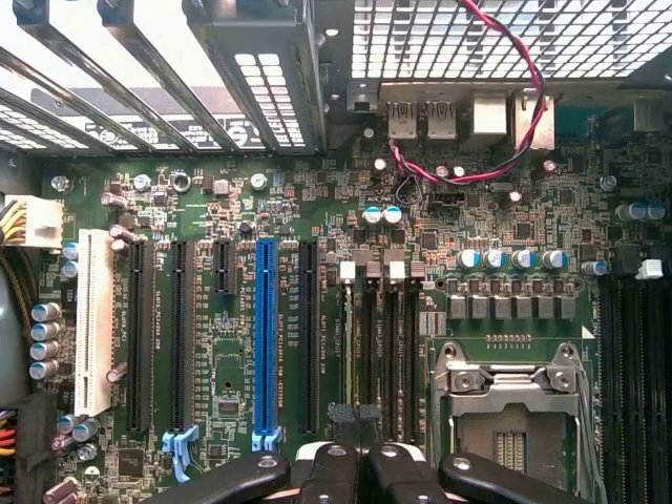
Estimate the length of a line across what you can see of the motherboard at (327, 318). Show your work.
Real size ≈ 26.4 cm
Edge pixels: (62, 319), (600, 317)
Size in pixels = sqrt((600 - 62)^2 + (319 - 317)^2) = 538 px
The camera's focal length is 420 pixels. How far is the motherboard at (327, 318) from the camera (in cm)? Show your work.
Depth = focal length * real size / size in pixels = 420 * 26.4 / 538 = 20.6 cm
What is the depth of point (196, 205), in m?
0.205
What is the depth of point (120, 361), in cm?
20.2
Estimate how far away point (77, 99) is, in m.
0.142
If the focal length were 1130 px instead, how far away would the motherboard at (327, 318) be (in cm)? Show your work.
Depth = focal length * real size / size in pixels = 1130 * 26.4 / 538 = 55.4 cm
